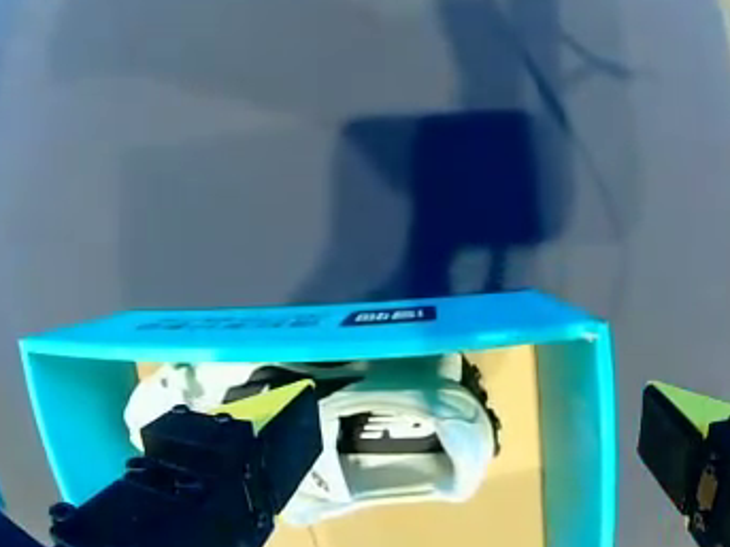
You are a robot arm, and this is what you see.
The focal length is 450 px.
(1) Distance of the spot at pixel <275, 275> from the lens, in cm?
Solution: 36.1 cm
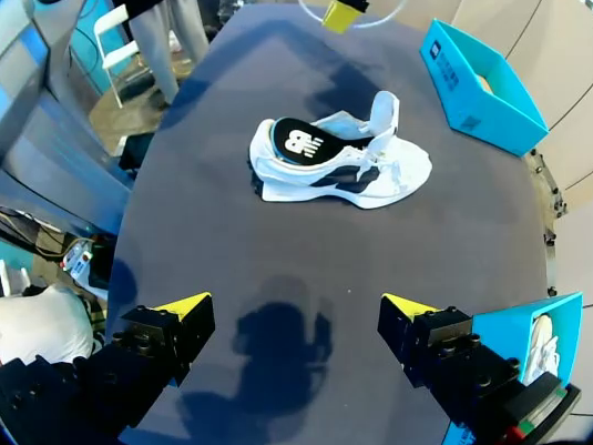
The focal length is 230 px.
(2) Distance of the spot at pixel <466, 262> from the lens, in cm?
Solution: 33.7 cm
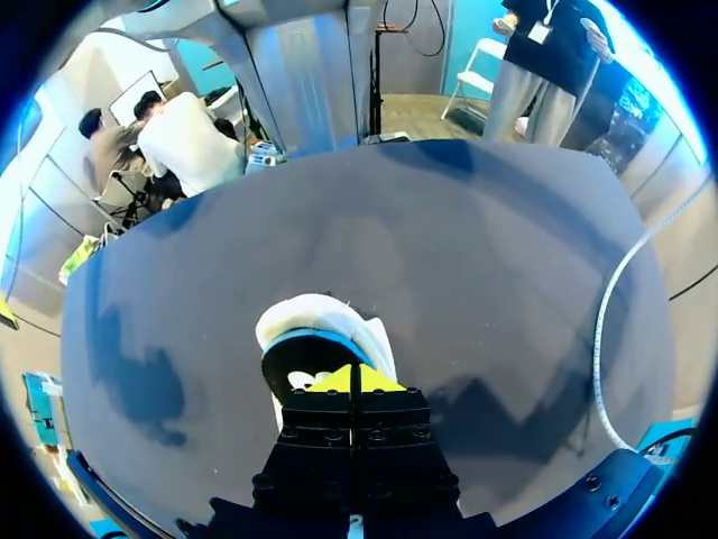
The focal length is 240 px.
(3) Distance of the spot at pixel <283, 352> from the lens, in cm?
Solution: 10.2 cm
